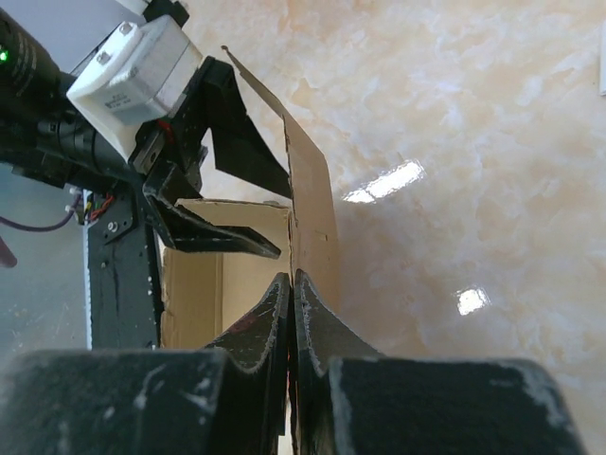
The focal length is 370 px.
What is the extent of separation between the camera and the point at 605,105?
0.256 m

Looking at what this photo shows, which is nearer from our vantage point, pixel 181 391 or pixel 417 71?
pixel 181 391

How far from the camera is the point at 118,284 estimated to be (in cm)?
47.5

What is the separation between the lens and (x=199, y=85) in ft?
0.733

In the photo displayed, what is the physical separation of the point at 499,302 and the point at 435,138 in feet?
0.465

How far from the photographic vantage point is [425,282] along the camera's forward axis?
29.0 cm

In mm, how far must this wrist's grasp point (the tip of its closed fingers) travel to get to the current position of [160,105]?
102

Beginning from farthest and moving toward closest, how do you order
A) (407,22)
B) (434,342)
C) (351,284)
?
(407,22), (351,284), (434,342)

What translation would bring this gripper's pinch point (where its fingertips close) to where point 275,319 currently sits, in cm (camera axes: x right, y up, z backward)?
(-0.3, -0.3, 5.4)

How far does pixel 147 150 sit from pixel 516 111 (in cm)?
26.9

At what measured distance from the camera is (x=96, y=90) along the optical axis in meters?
0.172

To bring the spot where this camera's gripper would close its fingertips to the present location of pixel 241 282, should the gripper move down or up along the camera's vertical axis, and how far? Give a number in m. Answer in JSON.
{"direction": "down", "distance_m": 0.026}

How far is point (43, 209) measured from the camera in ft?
2.059

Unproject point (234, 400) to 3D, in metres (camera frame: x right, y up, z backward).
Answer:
(-0.007, -0.016, -0.036)

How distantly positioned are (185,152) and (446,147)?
0.208m

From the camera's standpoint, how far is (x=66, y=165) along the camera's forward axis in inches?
17.62

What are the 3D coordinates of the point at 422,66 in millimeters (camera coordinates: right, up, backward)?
(109, 149, -335)

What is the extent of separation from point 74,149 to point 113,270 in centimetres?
28.9

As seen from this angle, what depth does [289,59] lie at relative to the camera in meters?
0.423

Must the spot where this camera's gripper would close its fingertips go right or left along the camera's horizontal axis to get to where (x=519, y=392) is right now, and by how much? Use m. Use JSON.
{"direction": "right", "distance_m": 0.023}

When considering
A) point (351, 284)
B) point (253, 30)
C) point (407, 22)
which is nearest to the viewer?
point (351, 284)

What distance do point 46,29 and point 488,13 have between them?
2.264ft

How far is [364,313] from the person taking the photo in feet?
1.016

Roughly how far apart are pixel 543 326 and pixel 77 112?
1.086 ft

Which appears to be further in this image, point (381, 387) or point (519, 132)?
point (519, 132)

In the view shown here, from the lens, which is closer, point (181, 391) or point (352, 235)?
point (181, 391)

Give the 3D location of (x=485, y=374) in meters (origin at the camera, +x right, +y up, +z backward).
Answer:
(0.016, -0.013, -0.033)
